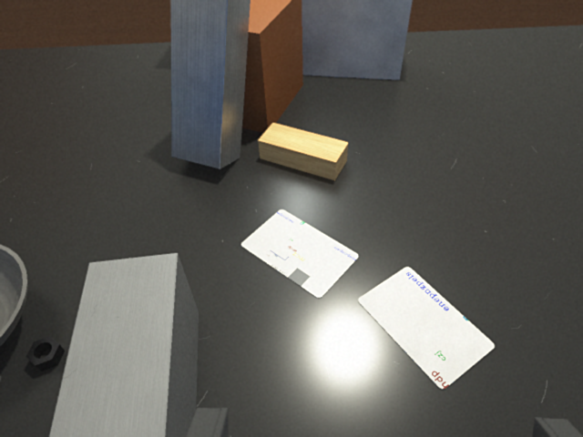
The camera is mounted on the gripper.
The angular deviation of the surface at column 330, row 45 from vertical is 0 degrees.
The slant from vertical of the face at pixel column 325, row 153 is 89 degrees.
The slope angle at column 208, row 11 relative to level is 67 degrees.
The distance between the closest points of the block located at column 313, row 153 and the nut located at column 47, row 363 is 24.6 cm.
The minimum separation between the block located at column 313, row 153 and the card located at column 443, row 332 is 11.7 cm.
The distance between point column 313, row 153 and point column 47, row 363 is 27.6 cm.
